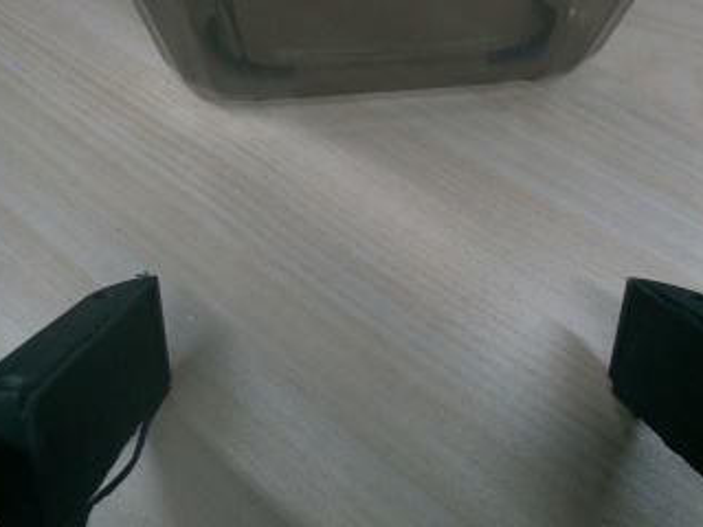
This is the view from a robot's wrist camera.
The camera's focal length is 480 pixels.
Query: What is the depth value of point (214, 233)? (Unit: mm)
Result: 114 millimeters
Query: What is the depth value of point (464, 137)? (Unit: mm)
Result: 128 millimeters
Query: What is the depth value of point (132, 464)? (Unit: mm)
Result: 90 millimeters
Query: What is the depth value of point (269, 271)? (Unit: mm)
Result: 110 millimeters
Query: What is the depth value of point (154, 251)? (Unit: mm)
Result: 111 millimeters
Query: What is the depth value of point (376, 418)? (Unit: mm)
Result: 95 millimeters
